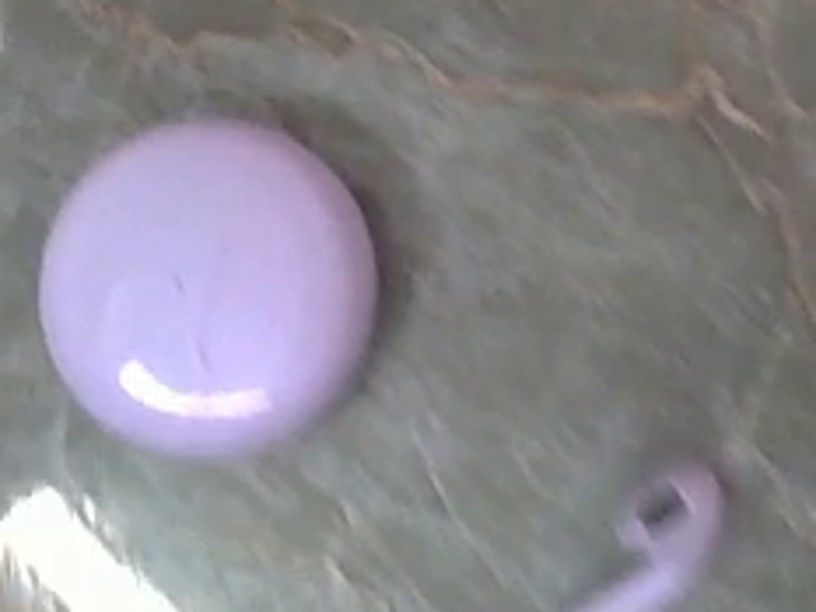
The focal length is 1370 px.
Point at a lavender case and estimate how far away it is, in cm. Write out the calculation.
Pixel: (208, 288)
Opposite edges: (40, 286), (379, 286)
Span in the image = 379 - 40 = 339 px
True span ~ 4.9 cm
Distance = focal length * true span / span in the image = 1370 * 4.9 / 339 = 19.8 cm
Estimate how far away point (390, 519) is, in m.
0.20
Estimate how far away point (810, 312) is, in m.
0.20
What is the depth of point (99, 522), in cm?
20.9
